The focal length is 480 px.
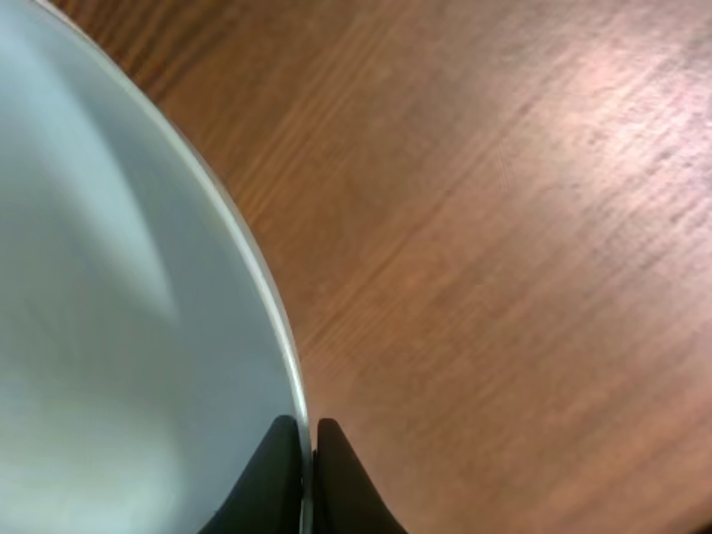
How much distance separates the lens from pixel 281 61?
133 mm

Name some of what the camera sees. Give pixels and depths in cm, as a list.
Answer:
- pale blue plate (28, 267): 10.1 cm

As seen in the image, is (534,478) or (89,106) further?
(534,478)

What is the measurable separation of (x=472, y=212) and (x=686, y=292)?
3.62 inches

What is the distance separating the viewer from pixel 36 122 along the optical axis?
0.310 feet

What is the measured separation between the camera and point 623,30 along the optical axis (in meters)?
0.143

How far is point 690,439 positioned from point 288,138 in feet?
0.726

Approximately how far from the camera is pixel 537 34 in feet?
0.461

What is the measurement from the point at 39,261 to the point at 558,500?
0.245 m

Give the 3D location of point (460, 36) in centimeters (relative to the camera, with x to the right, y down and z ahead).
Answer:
(2.9, -6.4, 13.7)

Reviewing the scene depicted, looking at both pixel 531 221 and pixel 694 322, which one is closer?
pixel 531 221

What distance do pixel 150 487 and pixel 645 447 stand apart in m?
0.215

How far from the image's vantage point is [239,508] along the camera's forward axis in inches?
2.32

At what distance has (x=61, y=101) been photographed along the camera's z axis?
3.68 inches

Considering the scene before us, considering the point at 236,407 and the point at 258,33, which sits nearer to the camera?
the point at 236,407

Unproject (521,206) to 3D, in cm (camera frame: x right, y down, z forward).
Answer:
(5.4, -2.0, 16.5)

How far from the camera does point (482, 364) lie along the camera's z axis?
0.194 meters

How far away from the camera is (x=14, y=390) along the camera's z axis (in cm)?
10.7
